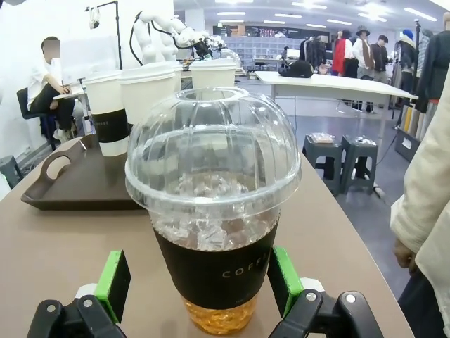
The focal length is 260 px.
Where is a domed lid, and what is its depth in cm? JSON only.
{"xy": [213, 151], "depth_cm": 10.4}
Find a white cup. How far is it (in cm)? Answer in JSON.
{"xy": [102, 84], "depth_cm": 41.5}
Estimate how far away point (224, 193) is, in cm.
9.9
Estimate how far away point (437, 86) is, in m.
1.59
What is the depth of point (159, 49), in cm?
205.9
